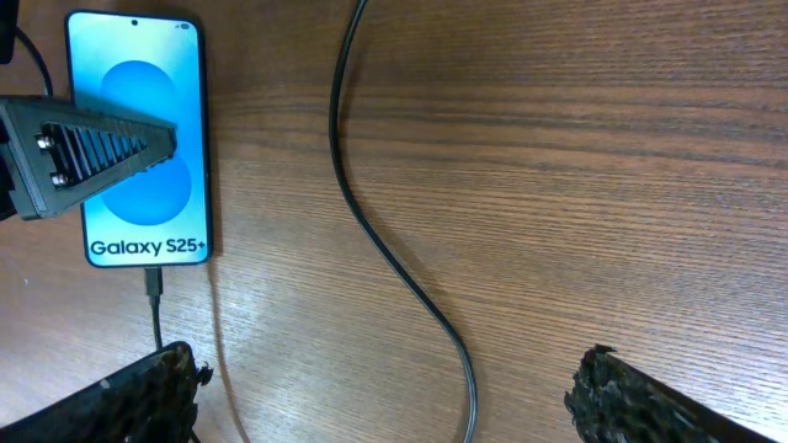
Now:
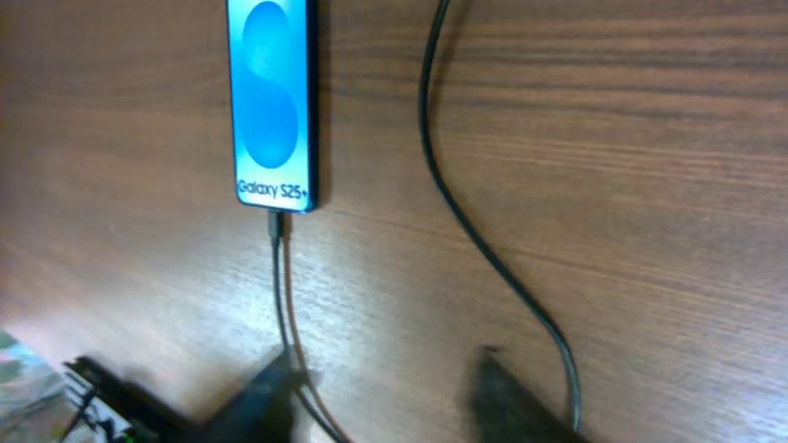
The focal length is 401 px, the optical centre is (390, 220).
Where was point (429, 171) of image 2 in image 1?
[355, 219]
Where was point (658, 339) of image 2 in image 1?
[564, 366]
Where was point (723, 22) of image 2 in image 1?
[588, 92]
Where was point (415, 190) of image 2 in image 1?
[343, 237]
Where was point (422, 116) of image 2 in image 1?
[346, 168]
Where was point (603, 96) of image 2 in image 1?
[502, 151]
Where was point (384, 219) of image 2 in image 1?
[315, 266]
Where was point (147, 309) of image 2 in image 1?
[66, 371]
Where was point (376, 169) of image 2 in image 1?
[305, 217]
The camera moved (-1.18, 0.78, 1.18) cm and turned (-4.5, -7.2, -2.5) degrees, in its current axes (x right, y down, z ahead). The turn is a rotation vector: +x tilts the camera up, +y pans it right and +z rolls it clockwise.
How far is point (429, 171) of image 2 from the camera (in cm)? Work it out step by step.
Match in image 1: (355, 219)
Lens distortion: small
Without the rotation = (355, 219) rotated by (4.5, 7.2, 2.5) degrees = (406, 187)
Disparity in x = 406 - 429 = -23 px
Pixels from centre = 406 - 390 = 16 px
Depth = (focal length × move right - pixels from centre × move ahead) / disparity = (401 × (-1.18) - 16 × 1.18) / (-23) = (-473.18 - 18.88) / (-23) = -492.06 / (-23) = 21.4 cm
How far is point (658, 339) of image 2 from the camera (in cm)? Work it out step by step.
Match in image 1: (564, 366)
Lens distortion: small
Without the rotation = (564, 366) rotated by (4.5, 7.2, 2.5) degrees = (616, 348)
Disparity in x = 616 - 658 = -42 px
Pixels from centre = 616 - 390 = 226 px
Depth = (focal length × move right - pixels from centre × move ahead) / disparity = (401 × (-1.18) - 226 × 1.18) / (-42) = (-473.18 - 266.68) / (-42) = -739.86 / (-42) = 17.6 cm
